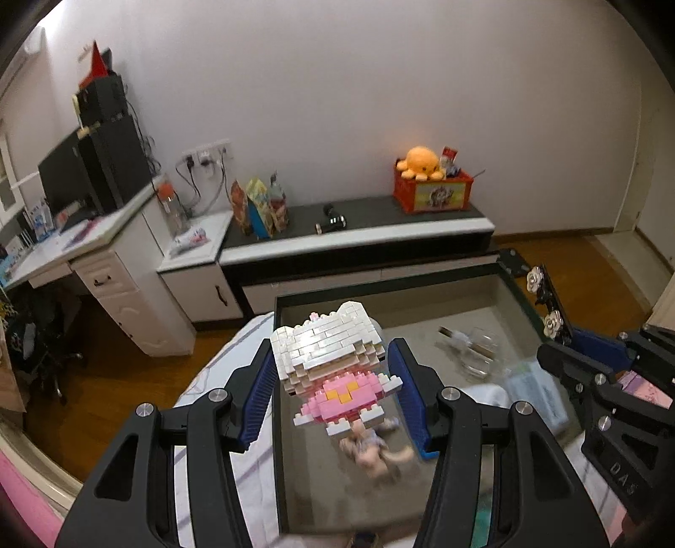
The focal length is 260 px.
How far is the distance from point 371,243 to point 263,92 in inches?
30.73

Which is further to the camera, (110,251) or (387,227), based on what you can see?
(387,227)

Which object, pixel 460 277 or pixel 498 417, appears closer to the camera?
pixel 498 417

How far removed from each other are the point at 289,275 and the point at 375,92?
34.53 inches

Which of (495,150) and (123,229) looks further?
(495,150)

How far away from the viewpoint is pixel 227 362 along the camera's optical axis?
28.0cm

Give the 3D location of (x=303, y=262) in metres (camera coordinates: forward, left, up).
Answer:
(1.016, 0.109, 0.060)

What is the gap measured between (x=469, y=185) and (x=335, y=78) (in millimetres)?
742

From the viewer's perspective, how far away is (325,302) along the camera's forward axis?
285mm

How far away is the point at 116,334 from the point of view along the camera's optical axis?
1223 mm

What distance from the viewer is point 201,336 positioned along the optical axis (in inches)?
47.23

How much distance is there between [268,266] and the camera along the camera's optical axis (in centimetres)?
100.9

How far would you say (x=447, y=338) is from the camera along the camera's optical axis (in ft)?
0.898

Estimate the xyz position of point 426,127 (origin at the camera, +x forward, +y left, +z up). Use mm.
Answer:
(1014, -444, 704)

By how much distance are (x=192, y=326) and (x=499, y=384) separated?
1.304 m

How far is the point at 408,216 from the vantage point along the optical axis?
1065mm

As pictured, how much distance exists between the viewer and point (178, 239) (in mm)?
1038

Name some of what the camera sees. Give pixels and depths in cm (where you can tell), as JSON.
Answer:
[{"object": "white desk", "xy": [82, 249]}, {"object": "orange plush", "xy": [422, 162], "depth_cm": 93.6}, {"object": "pale striped sheet", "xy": [221, 364], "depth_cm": 27.8}]
